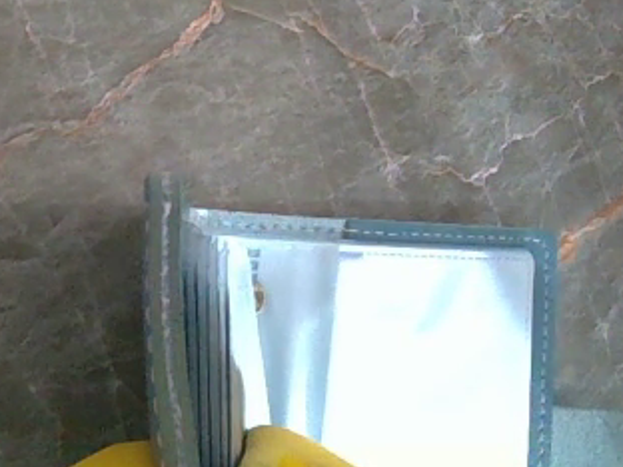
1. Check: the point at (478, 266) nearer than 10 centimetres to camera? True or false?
false
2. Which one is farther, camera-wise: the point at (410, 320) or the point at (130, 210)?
The point at (410, 320) is the more distant one.
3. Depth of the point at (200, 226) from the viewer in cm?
Around 14.2 centimetres.
